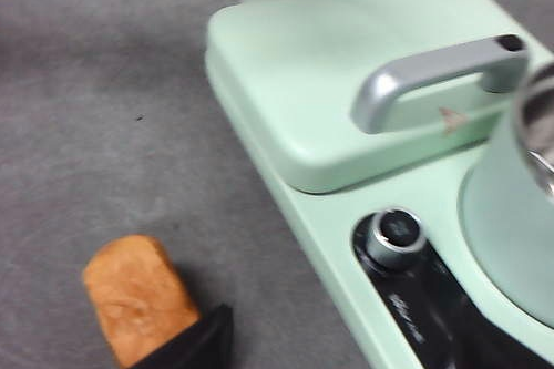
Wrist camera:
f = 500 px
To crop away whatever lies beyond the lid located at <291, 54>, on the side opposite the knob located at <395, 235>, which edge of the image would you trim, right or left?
left

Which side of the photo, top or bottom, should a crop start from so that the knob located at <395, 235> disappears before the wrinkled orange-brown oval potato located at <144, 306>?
top

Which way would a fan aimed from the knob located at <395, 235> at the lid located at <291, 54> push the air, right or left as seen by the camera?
left

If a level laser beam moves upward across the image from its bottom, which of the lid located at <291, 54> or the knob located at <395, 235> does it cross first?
the knob

